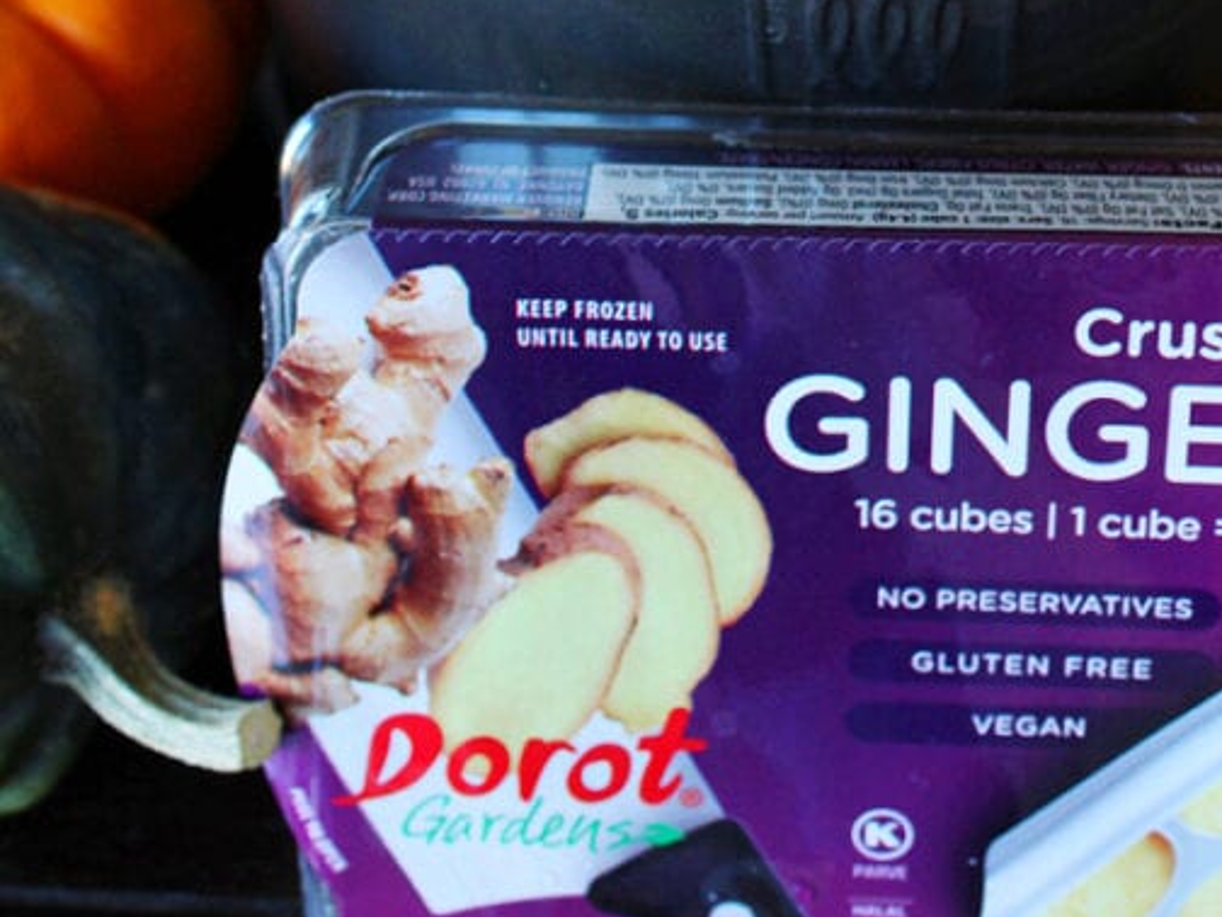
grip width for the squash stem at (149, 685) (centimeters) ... 0.9
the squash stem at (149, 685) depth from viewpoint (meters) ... 0.429
